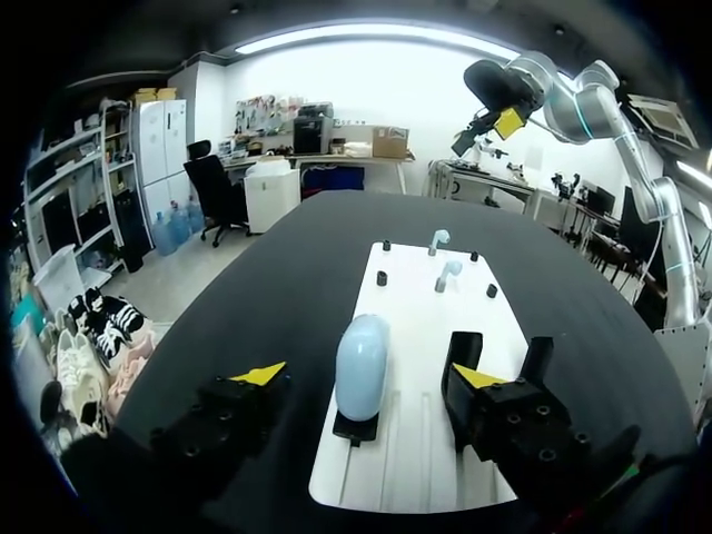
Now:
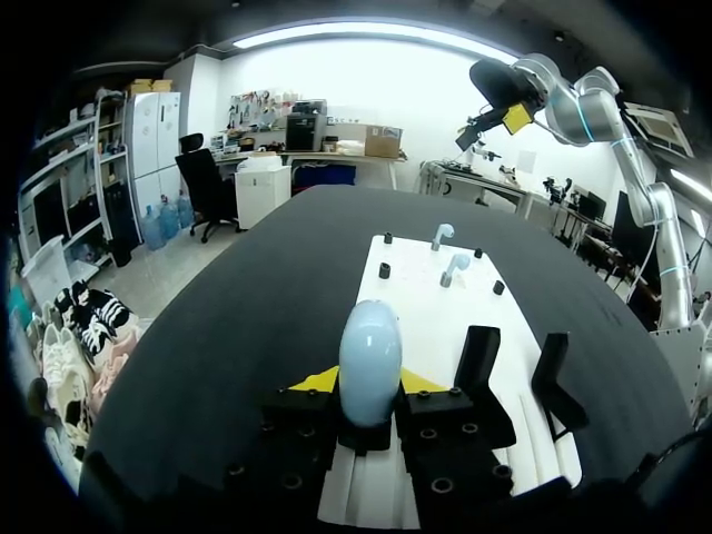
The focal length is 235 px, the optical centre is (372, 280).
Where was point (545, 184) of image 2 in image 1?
[553, 180]
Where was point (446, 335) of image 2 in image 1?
[436, 339]
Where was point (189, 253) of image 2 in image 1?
[201, 257]
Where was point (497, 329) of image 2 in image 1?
[480, 335]
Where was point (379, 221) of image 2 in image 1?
[380, 228]
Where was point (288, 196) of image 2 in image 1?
[298, 199]
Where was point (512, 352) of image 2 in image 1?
[501, 354]
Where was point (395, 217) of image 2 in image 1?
[395, 223]
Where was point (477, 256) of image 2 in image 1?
[473, 259]
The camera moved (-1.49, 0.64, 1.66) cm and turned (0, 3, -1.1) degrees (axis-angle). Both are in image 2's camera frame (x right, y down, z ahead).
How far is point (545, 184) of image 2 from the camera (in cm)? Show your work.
Same point in image 1: (553, 180)
Lens distortion: too large to triangulate
Depth by eye ≈ 227.7 cm
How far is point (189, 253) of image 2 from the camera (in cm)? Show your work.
Same point in image 1: (201, 257)
Lens distortion: too large to triangulate
Depth by eye ≈ 170.7 cm
